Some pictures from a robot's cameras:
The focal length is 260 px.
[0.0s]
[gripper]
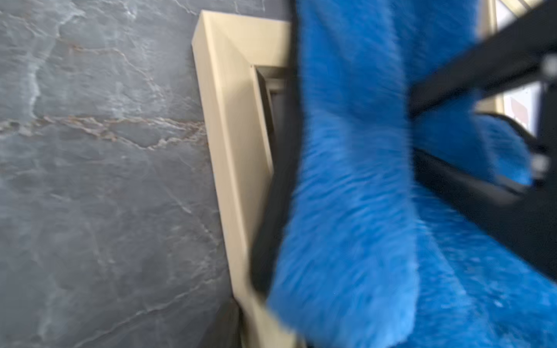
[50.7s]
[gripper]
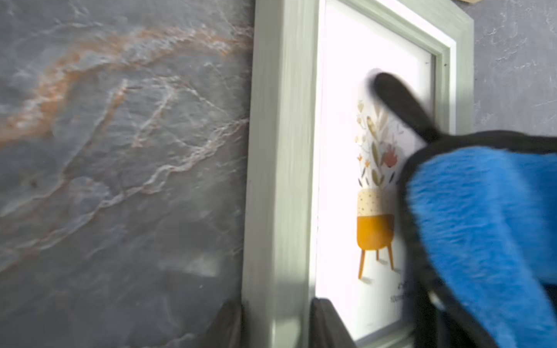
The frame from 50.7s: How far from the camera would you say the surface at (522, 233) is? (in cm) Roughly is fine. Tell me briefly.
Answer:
The scene depth at the surface at (522, 233) is 11 cm.
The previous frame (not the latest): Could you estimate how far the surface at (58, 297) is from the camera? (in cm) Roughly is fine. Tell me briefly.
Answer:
The scene depth at the surface at (58, 297) is 8 cm.
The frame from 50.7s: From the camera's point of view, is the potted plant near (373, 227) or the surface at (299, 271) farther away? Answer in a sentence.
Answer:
Of the pair the surface at (299, 271) and the potted plant near (373, 227), the one farther out is the potted plant near (373, 227).
